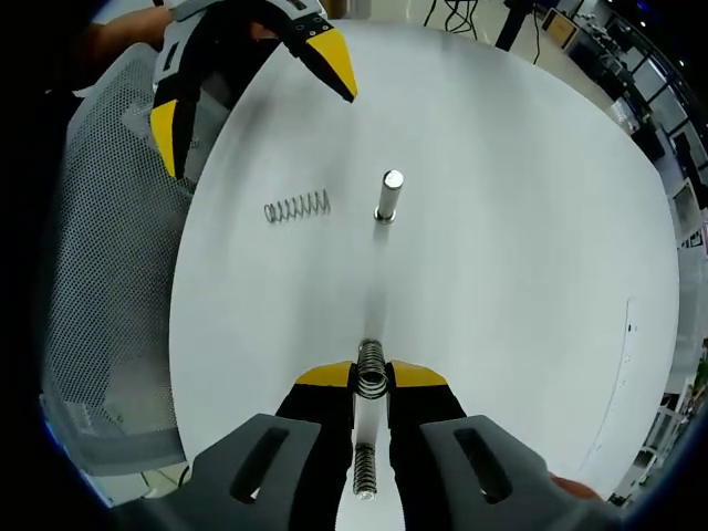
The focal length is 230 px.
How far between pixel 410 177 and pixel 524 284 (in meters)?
0.134

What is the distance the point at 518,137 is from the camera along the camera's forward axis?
19.5 centimetres

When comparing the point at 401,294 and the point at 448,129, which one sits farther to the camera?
the point at 448,129

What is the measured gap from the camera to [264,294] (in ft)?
0.539

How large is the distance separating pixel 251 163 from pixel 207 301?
129 mm

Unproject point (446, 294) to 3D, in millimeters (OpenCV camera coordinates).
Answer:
(61, 24, 166)

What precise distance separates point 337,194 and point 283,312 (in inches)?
3.92

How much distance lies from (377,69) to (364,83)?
0.038m

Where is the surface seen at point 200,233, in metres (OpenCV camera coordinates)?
(-0.146, -0.026, 0.172)

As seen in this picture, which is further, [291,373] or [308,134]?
[308,134]

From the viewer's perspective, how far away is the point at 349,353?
158 millimetres

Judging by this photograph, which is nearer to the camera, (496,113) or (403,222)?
(403,222)

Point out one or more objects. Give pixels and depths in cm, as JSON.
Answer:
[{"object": "gripped spring", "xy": [373, 374], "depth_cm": 10.9}]

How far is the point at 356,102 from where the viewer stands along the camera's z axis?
197 mm

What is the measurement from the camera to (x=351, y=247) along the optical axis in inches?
6.74

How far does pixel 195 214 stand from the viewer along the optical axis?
17.6 cm

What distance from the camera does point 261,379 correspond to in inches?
6.01

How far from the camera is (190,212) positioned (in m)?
0.176
